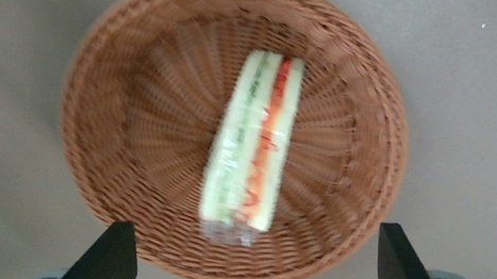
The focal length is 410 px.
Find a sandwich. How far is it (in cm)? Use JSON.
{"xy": [254, 148], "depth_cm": 30.5}
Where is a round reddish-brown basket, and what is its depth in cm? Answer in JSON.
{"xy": [97, 68], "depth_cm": 34.1}
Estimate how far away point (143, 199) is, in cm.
40.5
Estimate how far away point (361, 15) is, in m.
0.362
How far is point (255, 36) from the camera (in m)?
0.360
